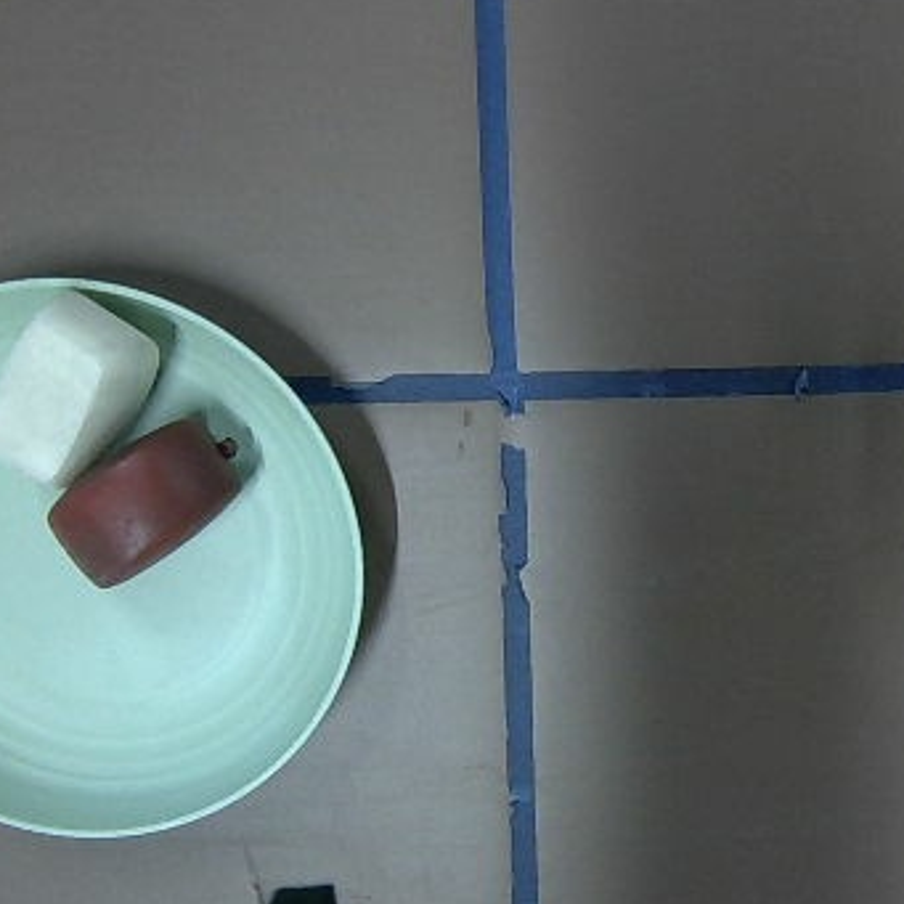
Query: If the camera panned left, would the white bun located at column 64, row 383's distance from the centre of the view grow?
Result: no
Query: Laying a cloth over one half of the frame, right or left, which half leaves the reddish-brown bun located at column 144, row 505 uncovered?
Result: right
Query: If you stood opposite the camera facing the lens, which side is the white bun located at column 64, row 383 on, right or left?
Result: right
